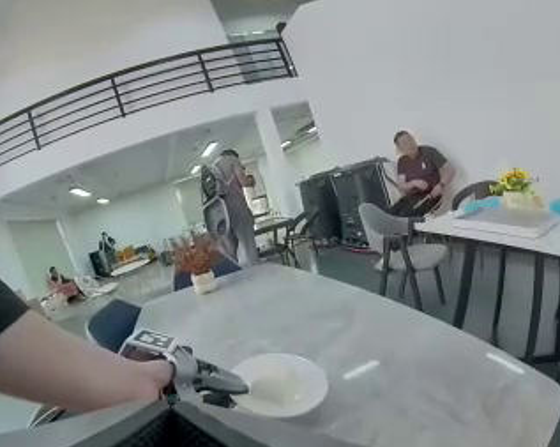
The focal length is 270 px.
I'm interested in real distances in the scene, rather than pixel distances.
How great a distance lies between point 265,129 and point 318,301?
13.831 feet

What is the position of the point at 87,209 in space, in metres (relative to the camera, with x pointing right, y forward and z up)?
(-4.702, 5.554, 0.538)

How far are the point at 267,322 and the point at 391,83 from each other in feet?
11.351

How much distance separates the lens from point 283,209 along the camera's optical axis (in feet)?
15.661

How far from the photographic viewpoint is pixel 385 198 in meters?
3.359

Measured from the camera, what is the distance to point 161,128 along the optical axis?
12.754ft

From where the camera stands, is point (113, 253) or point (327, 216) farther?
point (113, 253)

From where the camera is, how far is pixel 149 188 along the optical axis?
20.518 feet

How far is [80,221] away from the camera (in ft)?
17.924

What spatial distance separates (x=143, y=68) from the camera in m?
3.766

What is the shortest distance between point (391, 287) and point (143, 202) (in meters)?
5.828

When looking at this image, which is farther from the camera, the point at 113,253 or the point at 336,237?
the point at 113,253

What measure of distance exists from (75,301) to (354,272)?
5.652 metres

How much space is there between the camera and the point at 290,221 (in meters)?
3.292

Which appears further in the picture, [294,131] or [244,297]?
[294,131]

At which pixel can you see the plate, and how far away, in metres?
(281, 387), 0.369 metres

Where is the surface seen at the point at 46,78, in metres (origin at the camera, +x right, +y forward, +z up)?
(-3.441, 3.072, 2.627)

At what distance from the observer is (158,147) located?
14.588 feet
